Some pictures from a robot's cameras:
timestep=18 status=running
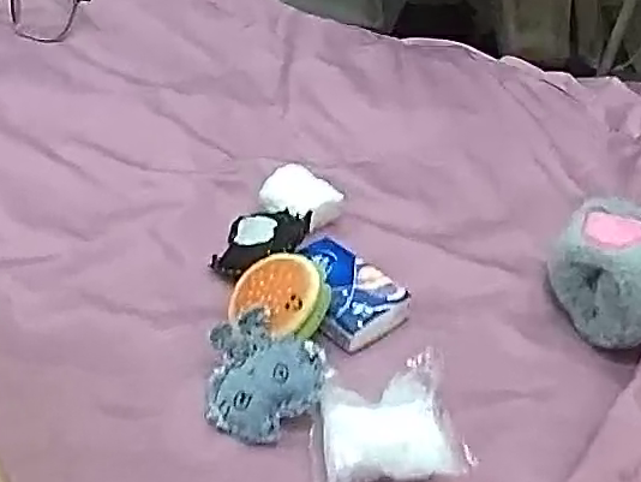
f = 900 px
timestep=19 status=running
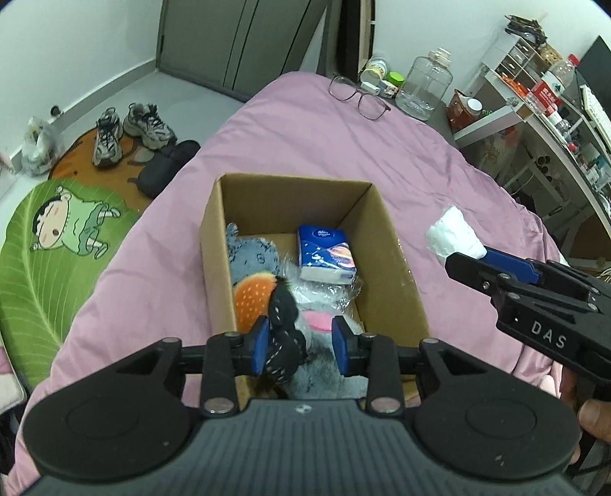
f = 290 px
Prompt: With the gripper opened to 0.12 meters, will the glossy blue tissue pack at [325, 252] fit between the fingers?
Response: Yes.

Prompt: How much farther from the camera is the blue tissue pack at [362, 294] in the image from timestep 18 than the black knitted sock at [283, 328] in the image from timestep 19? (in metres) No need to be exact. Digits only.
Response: 0.36

